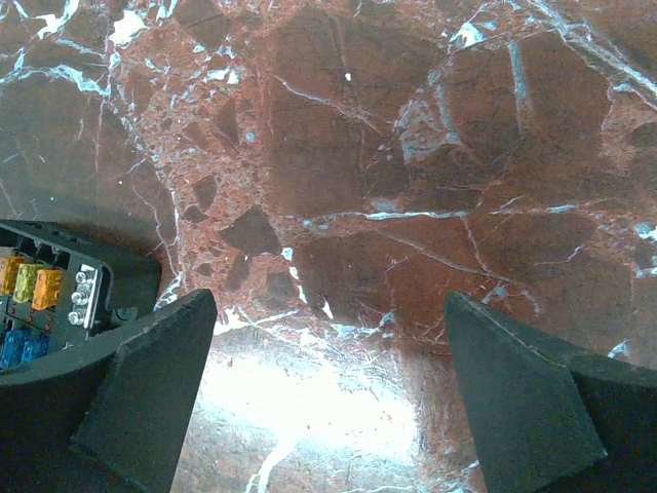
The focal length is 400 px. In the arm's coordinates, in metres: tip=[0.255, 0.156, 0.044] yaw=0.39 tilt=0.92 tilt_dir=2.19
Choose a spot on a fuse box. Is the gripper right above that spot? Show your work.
Fuse box: at (72, 287)
Where the gripper would land: (340, 290)
Gap right in the picture ~ -0.124 m
Gap up in the picture ~ 0.000 m
Picture right, in the arm's axes = (cos(yaw), sin(yaw)) = (cos(0.39), sin(0.39)) = (0.925, 0.380)
Picture up, in the arm's axes = (-sin(yaw), cos(yaw)) = (-0.380, 0.925)
Move = gap right * picture right + gap up * picture up = -0.124 * (0.925, 0.380) + 0.000 * (-0.380, 0.925) = (-0.115, -0.047) m
Target = tip + move = (0.255, 0.156) + (-0.115, -0.047) = (0.140, 0.109) m
Length of the move = sqrt((-0.115)**2 + (-0.047)**2) = 0.124 m
Lined up (within 0.02 m)? 0.124 >= 0.02, so no
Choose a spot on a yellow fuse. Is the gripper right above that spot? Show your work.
Yellow fuse: at (48, 279)
Where the gripper would land: (340, 290)
Gap right in the picture ~ -0.135 m
Gap up in the picture ~ 0.004 m
Picture right, in the arm's axes = (cos(yaw), sin(yaw)) = (cos(0.39), sin(0.39)) = (0.925, 0.380)
Picture up, in the arm's axes = (-sin(yaw), cos(yaw)) = (-0.380, 0.925)
Move = gap right * picture right + gap up * picture up = -0.135 * (0.925, 0.380) + 0.004 * (-0.380, 0.925) = (-0.126, -0.048) m
Target = tip + move = (0.255, 0.156) + (-0.126, -0.048) = (0.129, 0.108) m
Length of the move = sqrt((-0.126)**2 + (-0.048)**2) = 0.135 m
Lined up (within 0.02 m)? 0.135 >= 0.02, so no
